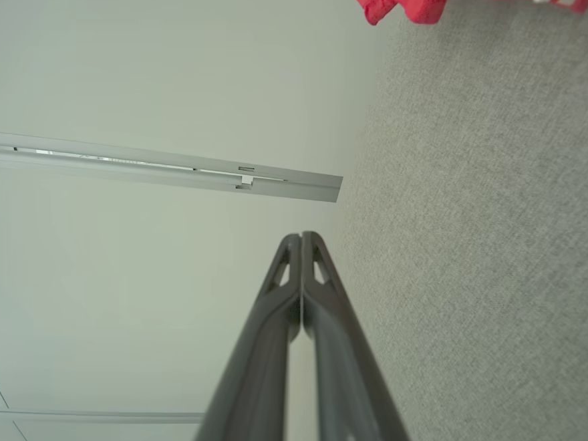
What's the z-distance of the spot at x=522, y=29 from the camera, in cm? about 16.1 cm
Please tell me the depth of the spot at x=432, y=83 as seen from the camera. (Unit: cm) about 23.6 cm
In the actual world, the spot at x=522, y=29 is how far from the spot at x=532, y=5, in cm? about 1.1 cm
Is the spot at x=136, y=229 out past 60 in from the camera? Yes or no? no
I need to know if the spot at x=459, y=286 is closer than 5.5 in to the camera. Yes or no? no
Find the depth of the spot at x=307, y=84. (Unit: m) about 0.649 m
